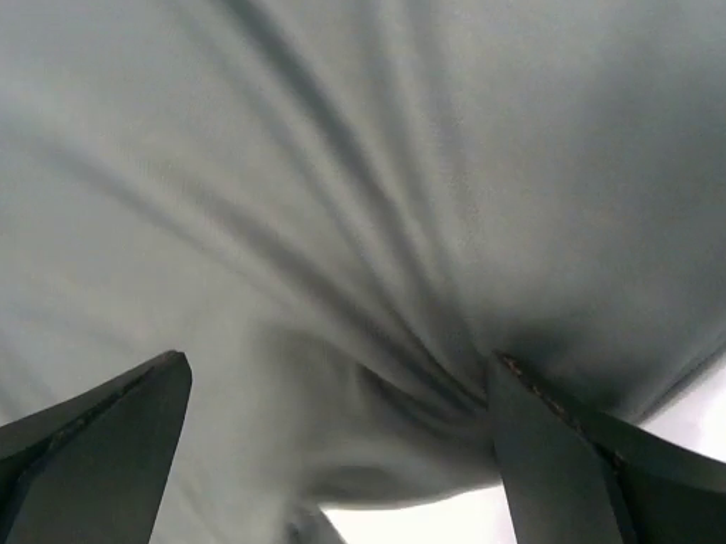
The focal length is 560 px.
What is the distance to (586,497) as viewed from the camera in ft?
0.279

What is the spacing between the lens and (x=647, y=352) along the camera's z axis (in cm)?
13.0

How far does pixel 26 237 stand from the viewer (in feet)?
0.742

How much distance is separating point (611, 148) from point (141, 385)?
0.371 ft

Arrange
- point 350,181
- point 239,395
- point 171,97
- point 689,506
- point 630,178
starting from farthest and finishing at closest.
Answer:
1. point 239,395
2. point 171,97
3. point 350,181
4. point 630,178
5. point 689,506

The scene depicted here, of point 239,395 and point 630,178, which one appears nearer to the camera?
point 630,178

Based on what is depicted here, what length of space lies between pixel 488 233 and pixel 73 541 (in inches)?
4.27

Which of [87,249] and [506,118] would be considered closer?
[506,118]

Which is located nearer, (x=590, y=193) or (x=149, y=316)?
(x=590, y=193)

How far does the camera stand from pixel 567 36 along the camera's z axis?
120 mm

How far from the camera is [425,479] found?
167 millimetres

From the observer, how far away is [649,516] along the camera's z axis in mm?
66

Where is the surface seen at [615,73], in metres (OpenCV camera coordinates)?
(0.053, -0.041, 0.118)

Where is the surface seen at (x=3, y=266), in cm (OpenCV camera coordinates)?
(-15.6, -0.2, 23.9)

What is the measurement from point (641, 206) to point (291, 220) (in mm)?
91

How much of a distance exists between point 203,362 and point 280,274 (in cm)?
5.5

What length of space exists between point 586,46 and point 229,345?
0.140 metres

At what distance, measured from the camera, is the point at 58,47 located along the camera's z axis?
0.187 meters

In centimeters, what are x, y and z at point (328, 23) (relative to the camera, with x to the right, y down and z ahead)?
(-0.9, -6.2, 14.3)

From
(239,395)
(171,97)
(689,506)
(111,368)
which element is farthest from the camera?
(111,368)

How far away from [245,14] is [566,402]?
127mm

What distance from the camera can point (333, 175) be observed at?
0.153m

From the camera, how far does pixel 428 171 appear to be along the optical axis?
5.60 inches
